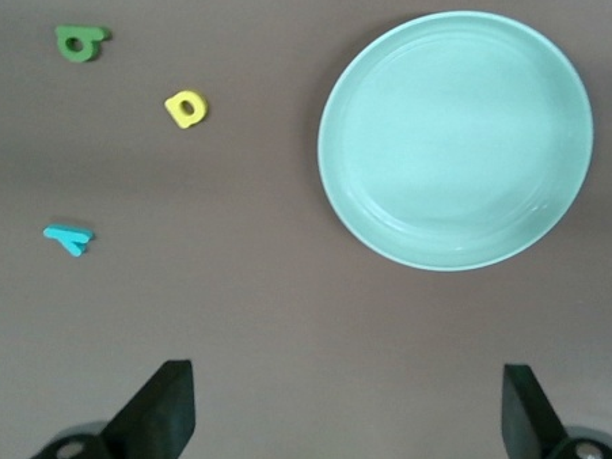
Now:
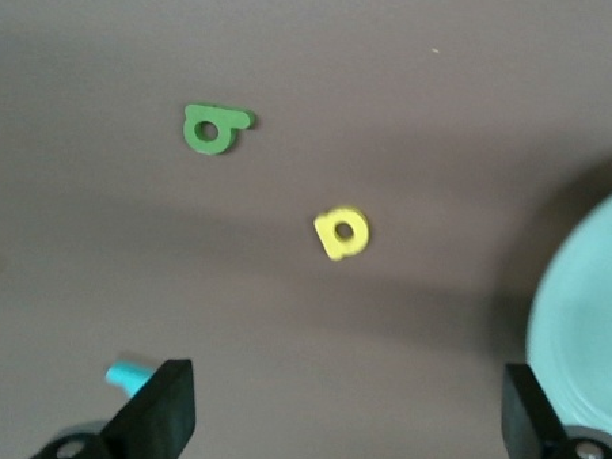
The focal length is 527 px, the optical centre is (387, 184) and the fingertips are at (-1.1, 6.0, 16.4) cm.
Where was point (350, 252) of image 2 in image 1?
[194, 121]
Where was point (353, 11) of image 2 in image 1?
out of view
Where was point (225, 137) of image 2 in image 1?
[89, 48]
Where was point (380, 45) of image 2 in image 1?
out of view
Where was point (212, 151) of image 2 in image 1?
[81, 59]
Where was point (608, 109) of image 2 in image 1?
out of view
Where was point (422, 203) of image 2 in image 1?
[239, 79]
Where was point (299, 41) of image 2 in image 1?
out of view
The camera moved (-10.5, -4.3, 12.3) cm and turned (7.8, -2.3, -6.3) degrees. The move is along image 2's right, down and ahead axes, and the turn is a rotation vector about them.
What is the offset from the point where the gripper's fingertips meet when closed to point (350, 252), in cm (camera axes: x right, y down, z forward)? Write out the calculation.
Match in image 1: (194, 121)
Lens distortion: small
Without the rotation = (194, 121) rotated by (-7.8, 2.3, 6.3) degrees = (223, 174)
Shift in x = 223 − 350 = -127 px
Pixels from centre = 223 − 387 = -164 px
Depth = (focal length × move right − pixels from centre × move ahead) ÷ shift = (527 × (-10.5) − (-164) × 12.3) ÷ (-127) = (-5533.5 − (-2017.2)) ÷ (-127) = -3516.3 ÷ (-127) = 27.7 cm
Right of the camera = (x − centre x) × depth ÷ focal length = (350 − 387) × 27.7 ÷ 527 = -1.9 cm
Down from the camera = (y − centre y) × depth ÷ focal length = (252 − 184) × 27.7 ÷ 527 = 3.6 cm
Offset = (right, down, depth) − fingertips = (-1.9, 3.6, 27.7) − (-1.1, 6.0, 16.4) = (-0.8, -2.4, 11.3) cm
Would closing now pinch that exact spot? no
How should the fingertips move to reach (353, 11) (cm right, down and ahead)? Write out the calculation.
Match in image 1: out of view, so can't triangulate
Depth by eye ≈ 24.7 cm
Right of the camera = (x − centre x) × depth ÷ focal length = (353 − 387) × 24.7 ÷ 527 = -1.6 cm
Down from the camera = (y − centre y) × depth ÷ focal length = (11 − 184) × 24.7 ÷ 527 = -8.1 cm
Offset = (right, down, depth) − fingertips = (-1.6, -8.1, 24.7) − (-1.1, 6.0, 16.4) = (-0.5, -14.1, 8.3) cm
Would closing now pinch that exact spot? no
